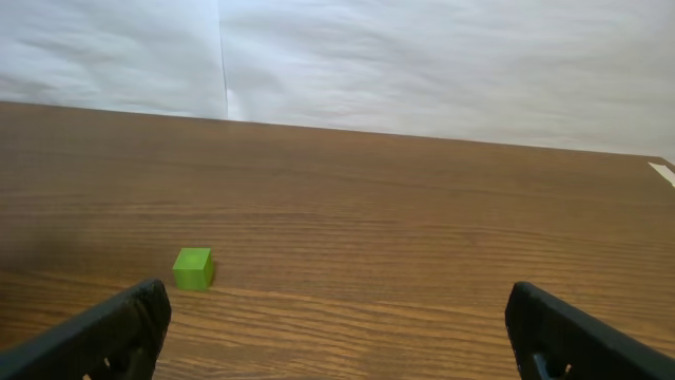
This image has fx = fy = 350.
[request] Locate a green cube with one point. If something is missing from the image, reply "null".
[reply] <194, 268>
